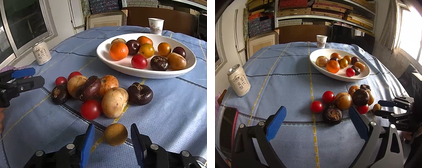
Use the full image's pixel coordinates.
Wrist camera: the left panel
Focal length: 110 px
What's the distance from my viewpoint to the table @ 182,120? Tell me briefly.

Approximately 0.120 meters.

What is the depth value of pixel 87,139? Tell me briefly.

Approximately 0.082 meters.

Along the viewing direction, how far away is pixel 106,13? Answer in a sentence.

Its depth is about 1.296 meters.

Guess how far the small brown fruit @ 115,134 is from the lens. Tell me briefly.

Close to 0.110 meters.

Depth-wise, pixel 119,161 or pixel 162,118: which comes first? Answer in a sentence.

Pixel 119,161 is closer to the camera.

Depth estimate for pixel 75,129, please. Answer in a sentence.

It's about 0.145 meters away.

